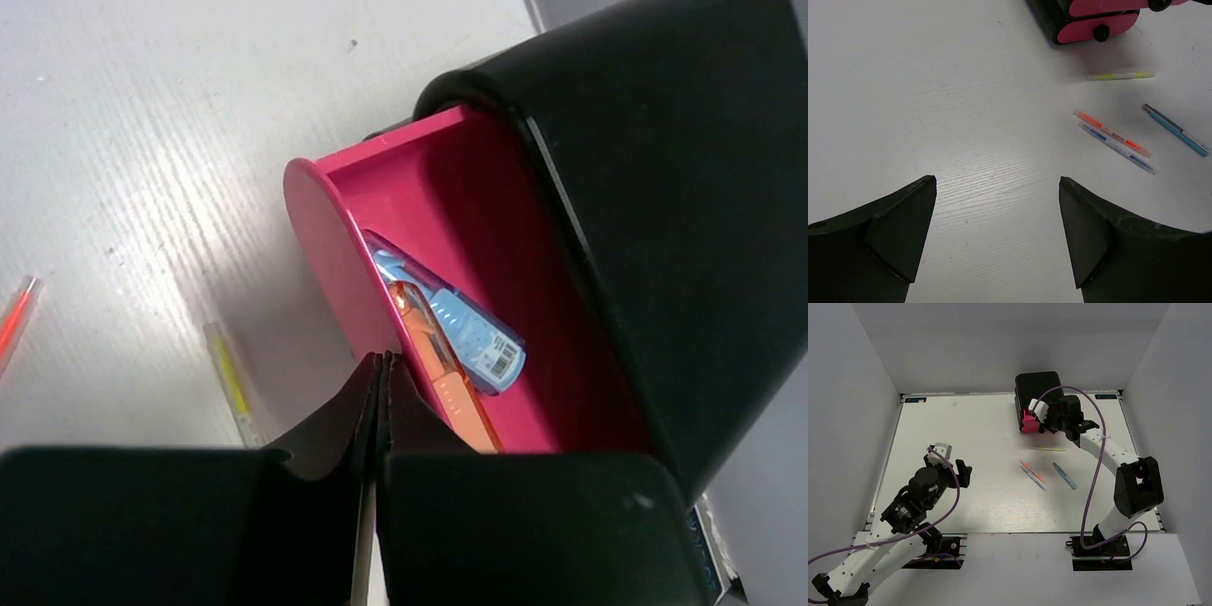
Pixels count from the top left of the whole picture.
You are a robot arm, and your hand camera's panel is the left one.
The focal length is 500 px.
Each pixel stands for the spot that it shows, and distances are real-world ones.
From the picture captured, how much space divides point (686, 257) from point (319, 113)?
0.23 m

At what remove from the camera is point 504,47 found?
387mm

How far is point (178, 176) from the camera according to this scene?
0.27 metres

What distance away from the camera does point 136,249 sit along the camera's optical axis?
26.0cm

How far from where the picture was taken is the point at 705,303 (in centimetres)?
18.4

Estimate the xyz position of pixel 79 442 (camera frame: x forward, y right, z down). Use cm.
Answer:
(24.4, -16.2, 6.6)

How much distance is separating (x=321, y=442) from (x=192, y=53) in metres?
0.28

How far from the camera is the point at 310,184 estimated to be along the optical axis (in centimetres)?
14.7

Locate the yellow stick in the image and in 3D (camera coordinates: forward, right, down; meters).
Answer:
(230,372), at (0.279, -0.098, 0.035)

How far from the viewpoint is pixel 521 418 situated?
0.22 metres

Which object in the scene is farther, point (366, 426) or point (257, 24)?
point (257, 24)

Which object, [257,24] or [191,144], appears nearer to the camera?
[191,144]

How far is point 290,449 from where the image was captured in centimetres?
7.8

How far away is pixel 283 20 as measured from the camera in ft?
1.00

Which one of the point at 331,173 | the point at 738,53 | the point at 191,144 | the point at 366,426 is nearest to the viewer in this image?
the point at 366,426

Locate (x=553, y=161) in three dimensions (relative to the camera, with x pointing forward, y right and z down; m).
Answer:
(0.153, 0.046, -0.046)

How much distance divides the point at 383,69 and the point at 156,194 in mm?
172

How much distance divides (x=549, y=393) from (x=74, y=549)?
21.7cm
